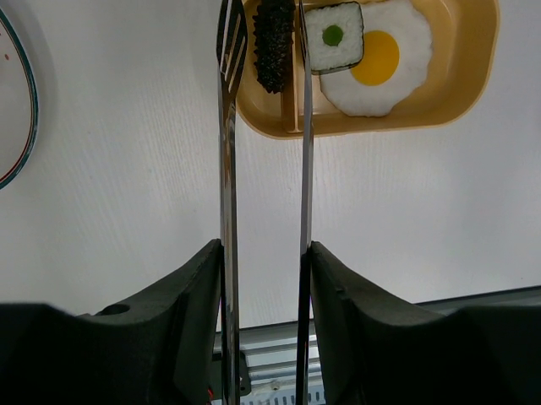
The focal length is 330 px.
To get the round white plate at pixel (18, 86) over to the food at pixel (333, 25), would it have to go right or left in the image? Right.
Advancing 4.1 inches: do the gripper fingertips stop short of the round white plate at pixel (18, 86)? Yep.
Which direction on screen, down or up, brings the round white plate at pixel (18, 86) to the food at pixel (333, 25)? Up.
